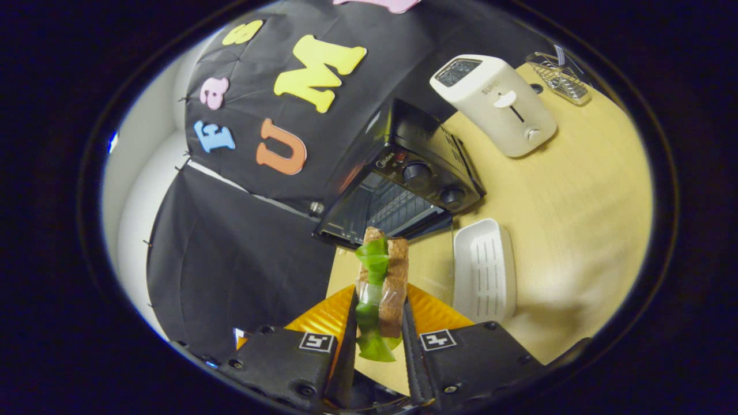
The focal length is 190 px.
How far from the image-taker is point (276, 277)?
1.103 meters

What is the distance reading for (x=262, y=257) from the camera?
3.735 ft

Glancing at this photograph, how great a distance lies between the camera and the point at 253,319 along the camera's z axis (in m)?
0.869

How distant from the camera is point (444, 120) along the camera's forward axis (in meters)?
0.541

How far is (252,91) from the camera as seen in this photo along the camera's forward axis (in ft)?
1.650

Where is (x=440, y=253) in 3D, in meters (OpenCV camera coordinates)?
(0.123, 0.085, 0.305)

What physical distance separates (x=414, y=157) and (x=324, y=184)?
0.736m

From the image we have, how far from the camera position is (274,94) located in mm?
531

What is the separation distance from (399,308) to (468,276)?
17.2cm

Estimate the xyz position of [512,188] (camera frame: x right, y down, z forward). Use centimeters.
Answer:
(21.3, -3.9, 21.9)

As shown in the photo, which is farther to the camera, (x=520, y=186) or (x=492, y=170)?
(x=492, y=170)

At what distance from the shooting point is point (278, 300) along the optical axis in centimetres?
102.4

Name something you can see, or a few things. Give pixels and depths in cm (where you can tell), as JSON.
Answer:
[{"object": "open oven", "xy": [397, 199]}, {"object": "sandwich", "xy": [380, 282], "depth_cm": 10.9}]

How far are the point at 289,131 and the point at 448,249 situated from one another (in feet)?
2.525

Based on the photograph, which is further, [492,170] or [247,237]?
[247,237]

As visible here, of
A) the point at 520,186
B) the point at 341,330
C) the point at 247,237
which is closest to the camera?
the point at 341,330

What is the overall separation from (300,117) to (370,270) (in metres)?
0.751

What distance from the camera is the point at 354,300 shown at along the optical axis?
115 millimetres
